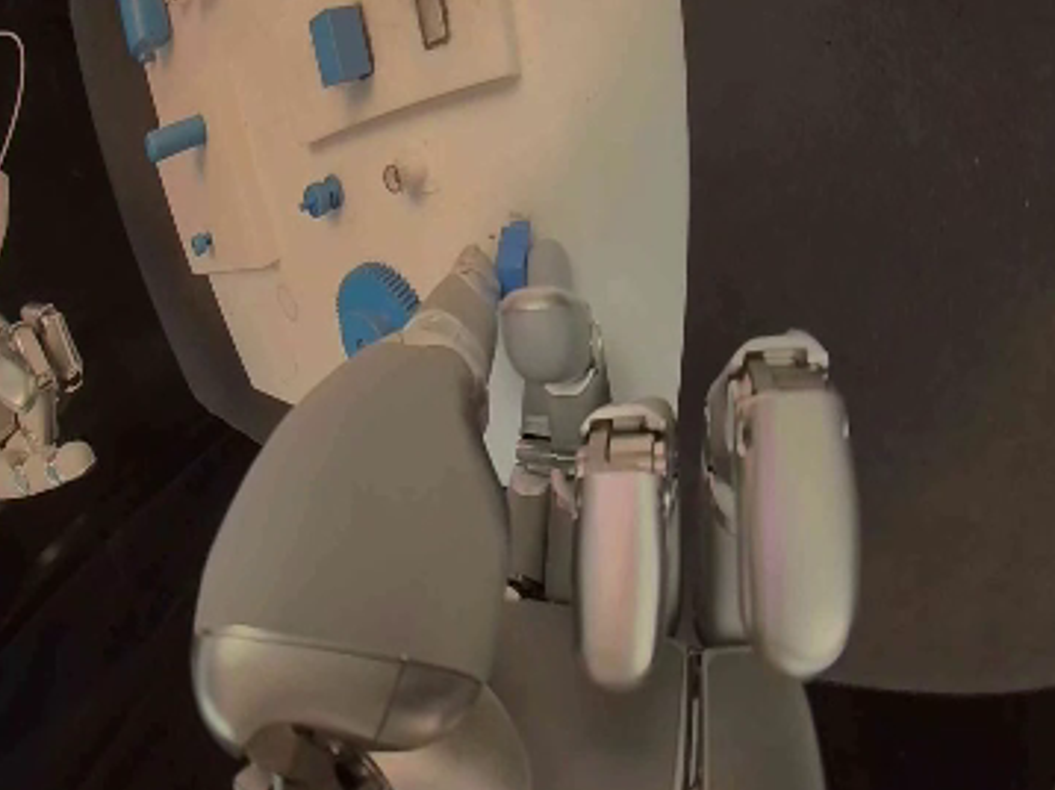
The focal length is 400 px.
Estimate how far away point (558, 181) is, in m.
0.135
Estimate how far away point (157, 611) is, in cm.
57.2
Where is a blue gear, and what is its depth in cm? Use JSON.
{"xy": [372, 302], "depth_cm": 19.7}
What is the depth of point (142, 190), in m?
0.351
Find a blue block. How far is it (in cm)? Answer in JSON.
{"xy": [337, 36], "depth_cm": 12.3}
